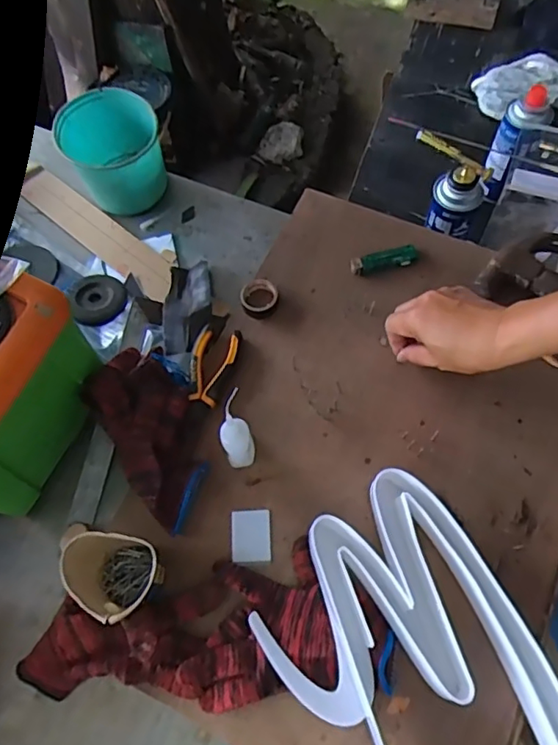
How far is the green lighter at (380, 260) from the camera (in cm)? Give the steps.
Opposite edges: (350, 268), (418, 252)
Real span parallel to the image plane ≈ 8.5 cm
Span in the image = √((418 - 350)² + (268 - 252)²) = 70 px
Focal length ≈ 570 px
Depth = focal length × real span / span in the image = 570 × 8.5 / 70 = 69.2 cm
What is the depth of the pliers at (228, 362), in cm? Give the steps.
Opposite edges: (235, 330), (209, 408)
Real span parallel to the image plane ≈ 9.3 cm
Span in the image = √((235 - 209)² + (408 - 330)²) = 82 px
Depth = focal length × real span / span in the image = 570 × 9.3 / 82 = 64.6 cm
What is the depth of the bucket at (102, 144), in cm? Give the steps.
Opposite edges: (116, 87), (116, 216)
Real span parallel to the image plane ≈ 16.8 cm
Span in the image = 216 - 87 = 129 px
Depth = focal length × real span / span in the image = 570 × 16.8 / 129 = 74.2 cm
